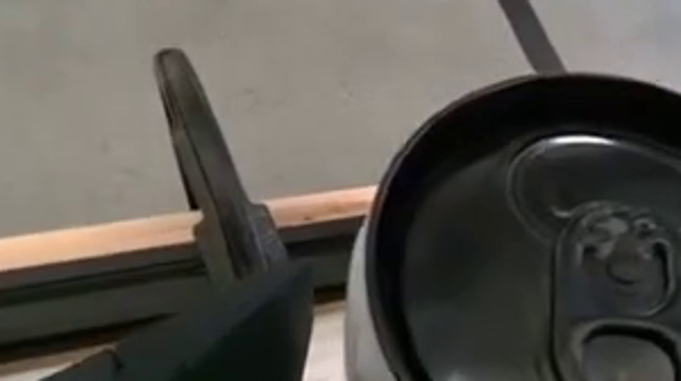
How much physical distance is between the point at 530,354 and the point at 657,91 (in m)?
0.035

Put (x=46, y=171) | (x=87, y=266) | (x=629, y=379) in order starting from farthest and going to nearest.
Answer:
(x=46, y=171) → (x=87, y=266) → (x=629, y=379)

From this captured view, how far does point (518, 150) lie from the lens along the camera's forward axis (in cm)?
8.2

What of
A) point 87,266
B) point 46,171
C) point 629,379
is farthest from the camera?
point 46,171

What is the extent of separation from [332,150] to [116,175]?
328mm

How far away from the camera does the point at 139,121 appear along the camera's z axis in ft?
4.195

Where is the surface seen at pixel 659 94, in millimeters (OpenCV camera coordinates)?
(38, -11, 82)

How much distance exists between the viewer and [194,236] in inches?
9.21

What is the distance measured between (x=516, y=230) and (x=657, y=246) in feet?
0.051

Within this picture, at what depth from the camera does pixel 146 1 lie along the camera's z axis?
4.747 feet

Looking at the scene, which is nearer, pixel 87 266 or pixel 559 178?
pixel 559 178

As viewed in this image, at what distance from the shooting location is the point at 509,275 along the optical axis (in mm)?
75

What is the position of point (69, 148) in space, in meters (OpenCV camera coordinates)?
(-0.411, -0.067, 1.243)

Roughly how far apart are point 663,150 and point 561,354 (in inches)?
1.16

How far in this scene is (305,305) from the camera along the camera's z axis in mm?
108

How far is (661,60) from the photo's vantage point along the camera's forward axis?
1349 millimetres

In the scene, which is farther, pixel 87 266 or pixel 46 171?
pixel 46 171

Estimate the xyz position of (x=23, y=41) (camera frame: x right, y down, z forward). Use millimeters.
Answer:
(-532, -258, 1383)

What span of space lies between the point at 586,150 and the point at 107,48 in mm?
1383

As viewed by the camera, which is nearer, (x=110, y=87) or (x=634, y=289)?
(x=634, y=289)

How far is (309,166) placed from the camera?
1.198 m

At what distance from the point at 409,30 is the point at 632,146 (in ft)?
4.474

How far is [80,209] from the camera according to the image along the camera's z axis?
3.853 feet
